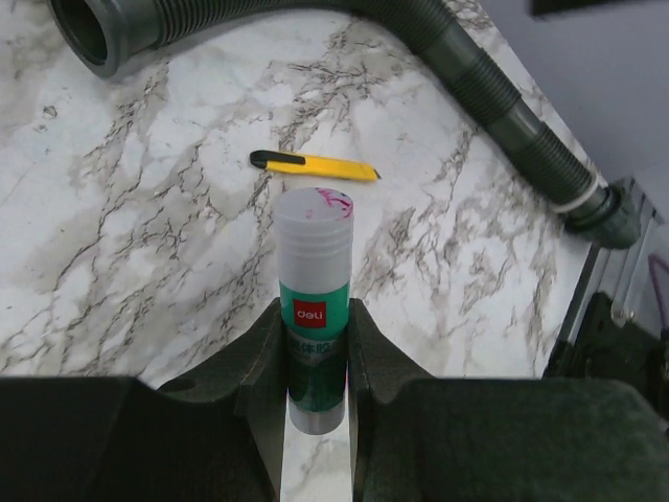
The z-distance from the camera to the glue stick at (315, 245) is 0.096 metres.
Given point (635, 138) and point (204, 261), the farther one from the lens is point (635, 138).
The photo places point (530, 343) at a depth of 0.396 metres.
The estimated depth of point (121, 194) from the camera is 0.242 metres.
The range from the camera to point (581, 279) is 0.464 metres.
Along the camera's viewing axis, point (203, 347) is 0.246 metres out.
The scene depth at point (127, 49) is 0.228 metres.
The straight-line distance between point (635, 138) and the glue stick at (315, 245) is 0.599 metres.
